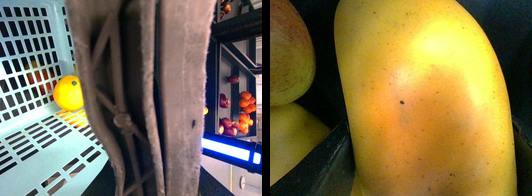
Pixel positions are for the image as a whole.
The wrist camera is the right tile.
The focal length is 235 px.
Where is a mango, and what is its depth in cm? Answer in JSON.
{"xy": [424, 100], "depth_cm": 7.1}
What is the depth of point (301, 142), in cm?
10.6
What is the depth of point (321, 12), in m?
0.122
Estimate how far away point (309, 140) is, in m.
0.109
